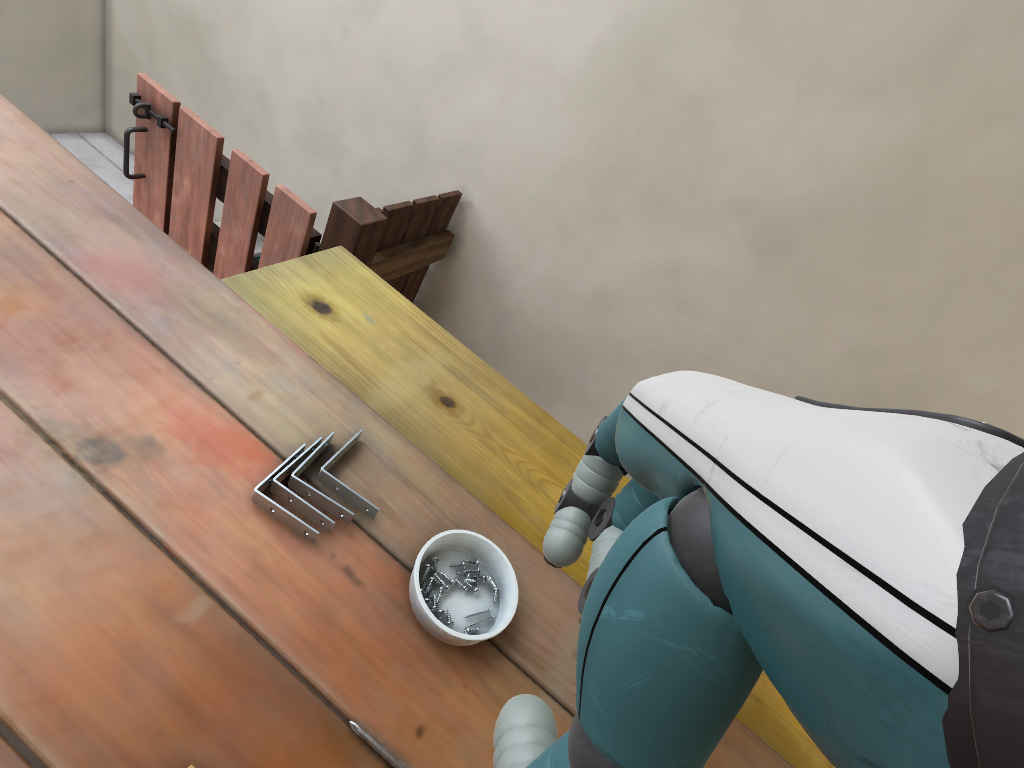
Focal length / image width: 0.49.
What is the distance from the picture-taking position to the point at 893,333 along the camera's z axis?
45.61 inches

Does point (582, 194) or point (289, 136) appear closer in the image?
point (582, 194)

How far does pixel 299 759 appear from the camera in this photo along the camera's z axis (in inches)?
13.07

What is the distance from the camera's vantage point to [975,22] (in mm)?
913

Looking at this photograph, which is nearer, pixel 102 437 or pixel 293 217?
pixel 102 437

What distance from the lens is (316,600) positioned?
40.1 centimetres

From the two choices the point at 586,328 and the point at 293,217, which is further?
the point at 586,328

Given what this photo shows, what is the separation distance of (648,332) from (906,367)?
57.6 centimetres

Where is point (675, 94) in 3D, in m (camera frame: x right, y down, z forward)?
(0.360, -0.638, 1.156)

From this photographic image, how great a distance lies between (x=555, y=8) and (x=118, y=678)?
4.567 feet

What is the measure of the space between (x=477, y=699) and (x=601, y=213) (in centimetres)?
117.6

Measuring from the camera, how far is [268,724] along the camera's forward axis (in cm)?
33.7

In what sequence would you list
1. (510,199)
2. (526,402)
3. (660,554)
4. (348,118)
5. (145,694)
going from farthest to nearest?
(348,118) → (510,199) → (526,402) → (145,694) → (660,554)

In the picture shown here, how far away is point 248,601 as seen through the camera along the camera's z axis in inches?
14.92

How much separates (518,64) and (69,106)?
1748 millimetres

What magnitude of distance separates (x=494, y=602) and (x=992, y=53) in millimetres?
1241

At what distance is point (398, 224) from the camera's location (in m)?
1.278

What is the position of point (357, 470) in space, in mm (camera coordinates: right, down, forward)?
(-146, 82, 497)

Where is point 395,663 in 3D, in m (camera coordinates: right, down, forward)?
(-0.088, 0.211, 0.397)

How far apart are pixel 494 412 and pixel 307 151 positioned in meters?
1.319

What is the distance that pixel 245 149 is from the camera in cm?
177.5

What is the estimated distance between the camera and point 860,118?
1034 mm

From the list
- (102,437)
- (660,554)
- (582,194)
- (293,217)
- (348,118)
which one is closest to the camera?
(660,554)
